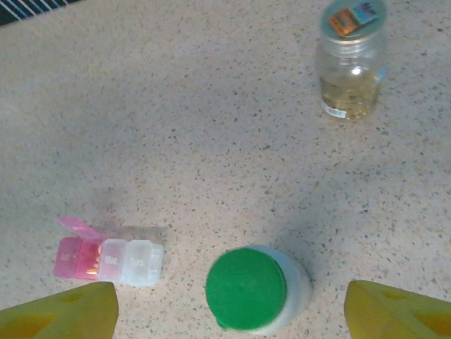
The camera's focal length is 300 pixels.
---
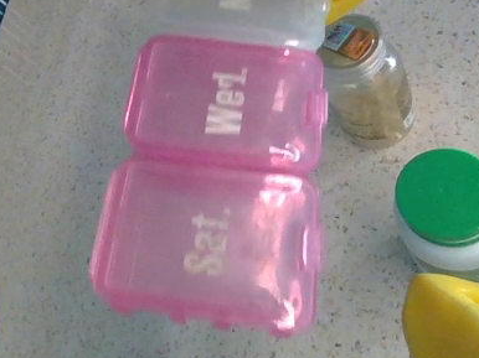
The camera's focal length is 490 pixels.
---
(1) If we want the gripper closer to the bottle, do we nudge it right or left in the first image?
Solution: Right
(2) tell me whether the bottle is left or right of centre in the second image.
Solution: Right
